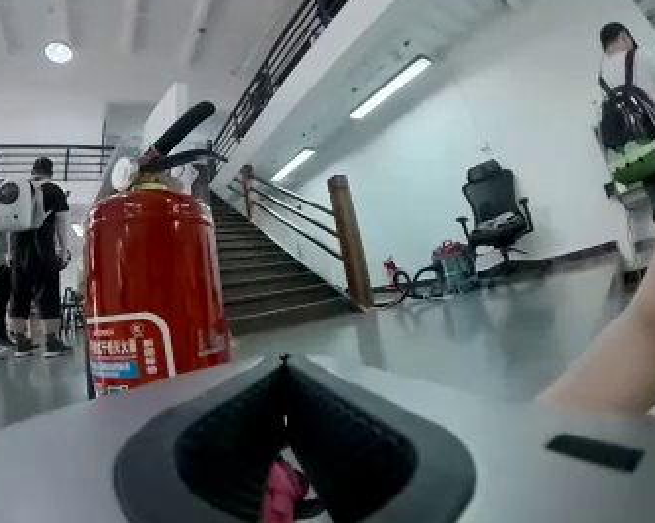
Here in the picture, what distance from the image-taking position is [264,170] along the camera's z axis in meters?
4.842

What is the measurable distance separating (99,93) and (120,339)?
24.659ft

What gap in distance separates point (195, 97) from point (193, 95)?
71 millimetres

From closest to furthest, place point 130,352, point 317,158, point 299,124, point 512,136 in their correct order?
point 130,352
point 512,136
point 299,124
point 317,158

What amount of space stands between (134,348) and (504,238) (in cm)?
269.4

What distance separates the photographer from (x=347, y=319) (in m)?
2.201

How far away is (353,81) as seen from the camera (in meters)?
3.018

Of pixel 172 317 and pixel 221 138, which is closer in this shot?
pixel 172 317

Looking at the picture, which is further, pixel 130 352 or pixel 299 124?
pixel 299 124

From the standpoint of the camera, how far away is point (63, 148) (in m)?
4.144

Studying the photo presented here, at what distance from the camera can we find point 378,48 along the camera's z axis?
96.14 inches

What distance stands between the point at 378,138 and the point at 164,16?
5329 millimetres

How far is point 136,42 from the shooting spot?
185.38 inches

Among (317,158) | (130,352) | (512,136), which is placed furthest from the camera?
(317,158)

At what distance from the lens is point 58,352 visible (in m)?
1.595

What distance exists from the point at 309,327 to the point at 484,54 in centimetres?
305.6

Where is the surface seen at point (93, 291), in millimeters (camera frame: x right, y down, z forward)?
(-177, 29, 187)

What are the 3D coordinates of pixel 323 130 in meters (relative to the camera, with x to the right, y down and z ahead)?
(-0.025, -1.948, 4.153)

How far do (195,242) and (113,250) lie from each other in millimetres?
65

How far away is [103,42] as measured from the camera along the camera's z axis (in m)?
4.238

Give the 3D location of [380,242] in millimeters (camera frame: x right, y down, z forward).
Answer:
(724, -247, 4034)

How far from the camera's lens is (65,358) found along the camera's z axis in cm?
155.8

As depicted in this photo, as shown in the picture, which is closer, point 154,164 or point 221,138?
point 154,164
